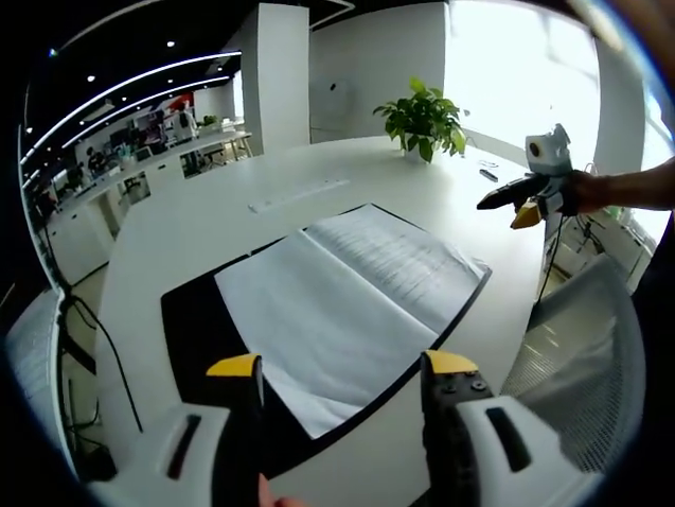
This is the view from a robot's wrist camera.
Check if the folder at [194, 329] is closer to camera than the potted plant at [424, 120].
yep

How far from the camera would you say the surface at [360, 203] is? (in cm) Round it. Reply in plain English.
From the viewpoint of this photo, the surface at [360, 203] is 52cm away.

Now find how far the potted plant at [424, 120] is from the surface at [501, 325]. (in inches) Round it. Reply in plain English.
Going straight from the surface at [501, 325] to the potted plant at [424, 120] covers 30in.

